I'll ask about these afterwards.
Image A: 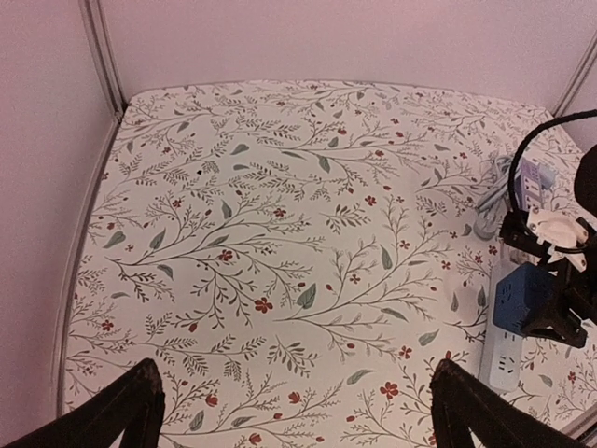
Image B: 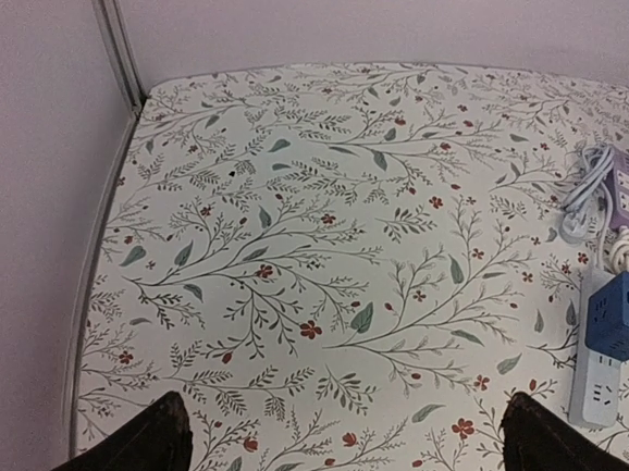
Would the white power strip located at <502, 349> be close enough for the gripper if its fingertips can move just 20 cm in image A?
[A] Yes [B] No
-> B
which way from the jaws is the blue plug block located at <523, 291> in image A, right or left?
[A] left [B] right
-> B
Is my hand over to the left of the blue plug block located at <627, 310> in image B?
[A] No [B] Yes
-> B
